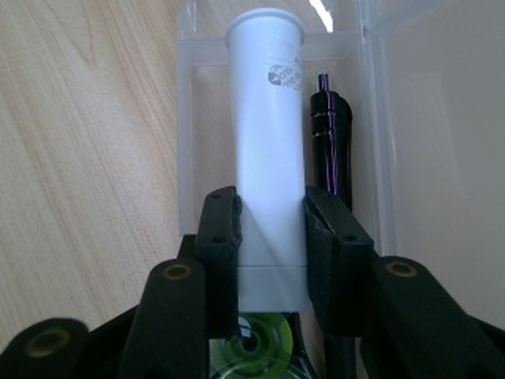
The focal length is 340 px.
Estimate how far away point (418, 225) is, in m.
0.14
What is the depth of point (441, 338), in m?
0.05
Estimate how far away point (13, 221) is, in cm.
14.7
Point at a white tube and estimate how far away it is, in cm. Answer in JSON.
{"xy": [265, 32], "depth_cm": 10.5}
